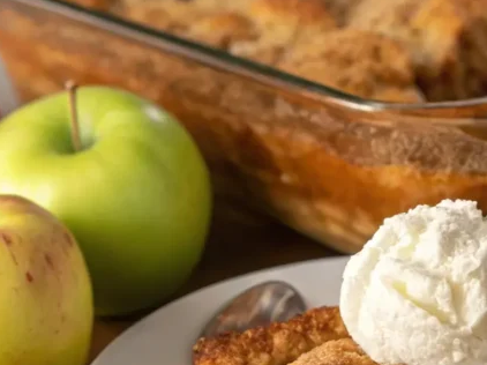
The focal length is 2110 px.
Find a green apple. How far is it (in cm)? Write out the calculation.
Location: (106, 187)
Edge pixels: (16, 110), (196, 263)
Apparent span = √((196 - 16)² + (263 - 110)²) = 236 px
Actual span ≈ 8.5 cm
Depth = focal length × actual span / apparent span = 2110 × 8.5 / 236 = 76.0 cm
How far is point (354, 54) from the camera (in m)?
0.805
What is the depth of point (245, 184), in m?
0.817
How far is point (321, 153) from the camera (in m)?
0.766
